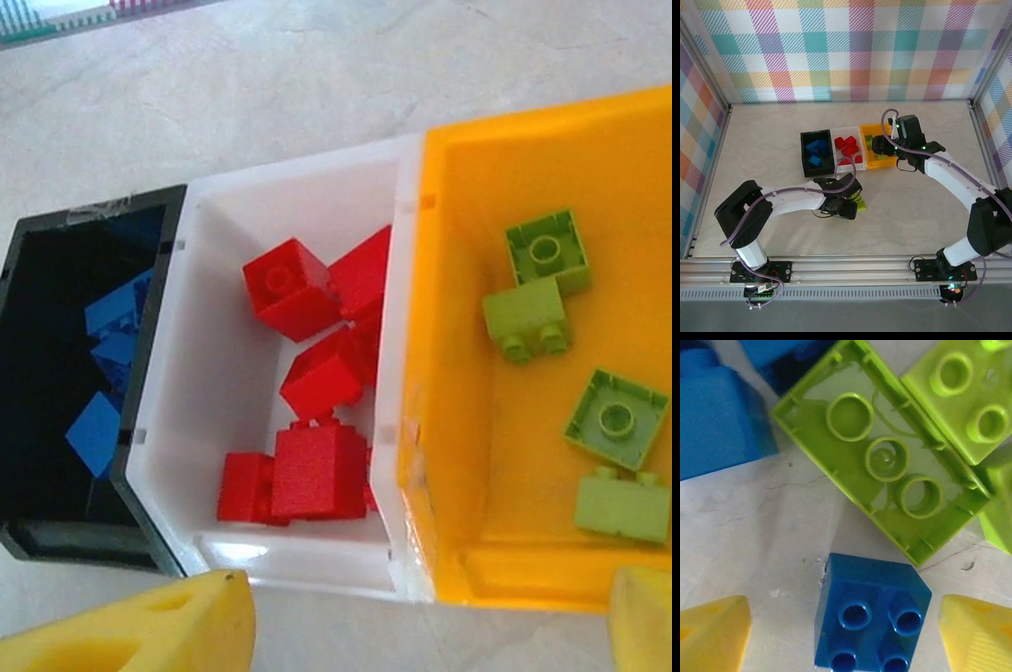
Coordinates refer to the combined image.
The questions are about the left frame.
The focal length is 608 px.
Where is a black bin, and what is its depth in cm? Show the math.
Pixel: (26, 355)
Edges: (63, 561), (65, 209)
Span in the image = √((65 - 63)² + (561 - 209)²) = 352 px
Physical span ≈ 18.3 cm
Depth = focal length · physical span / span in the image = 608 · 18.3 / 352 = 31.6 cm
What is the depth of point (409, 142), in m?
0.242
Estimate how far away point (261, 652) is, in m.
0.285
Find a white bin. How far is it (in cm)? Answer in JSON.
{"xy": [211, 386], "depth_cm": 27.8}
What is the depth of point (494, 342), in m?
0.279
